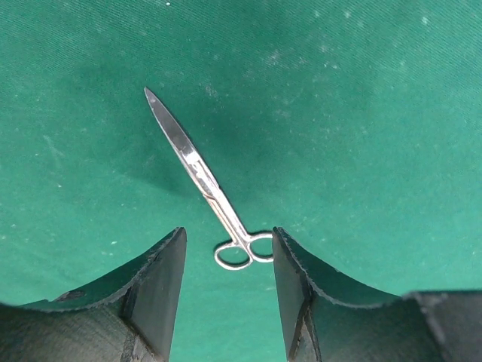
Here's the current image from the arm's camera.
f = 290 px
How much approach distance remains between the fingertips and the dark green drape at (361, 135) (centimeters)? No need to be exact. 3 cm
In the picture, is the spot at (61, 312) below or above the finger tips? below
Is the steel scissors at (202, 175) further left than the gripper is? yep
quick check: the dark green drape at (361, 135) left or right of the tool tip right
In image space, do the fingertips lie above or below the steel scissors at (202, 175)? below
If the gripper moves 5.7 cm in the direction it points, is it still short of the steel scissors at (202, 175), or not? nope
